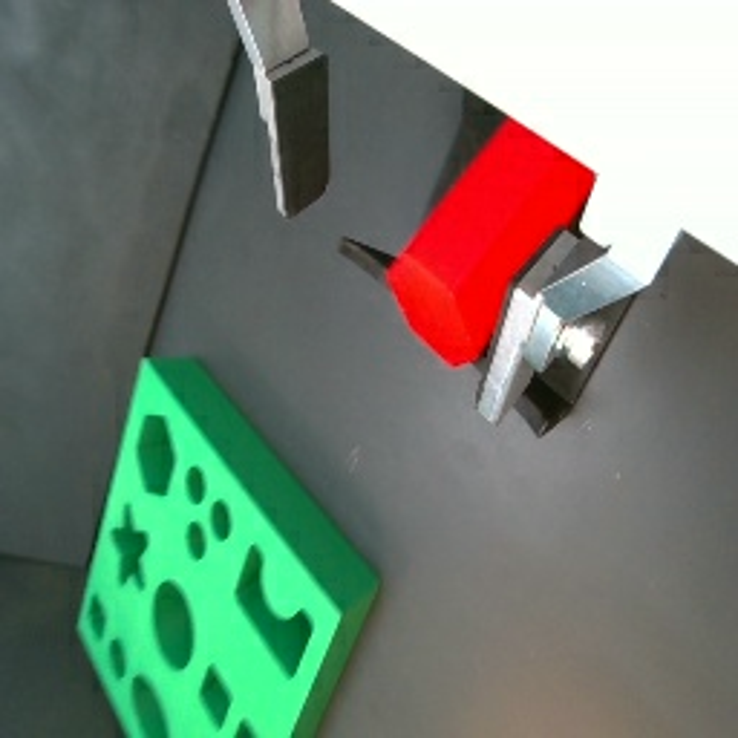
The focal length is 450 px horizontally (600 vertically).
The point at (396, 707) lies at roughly 30.4 cm from the camera.
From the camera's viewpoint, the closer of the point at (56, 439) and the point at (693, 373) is the point at (693, 373).
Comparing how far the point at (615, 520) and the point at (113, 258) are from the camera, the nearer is the point at (615, 520).
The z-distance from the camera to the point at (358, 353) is 31.7 cm.
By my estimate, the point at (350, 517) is 32.2 cm from the camera.
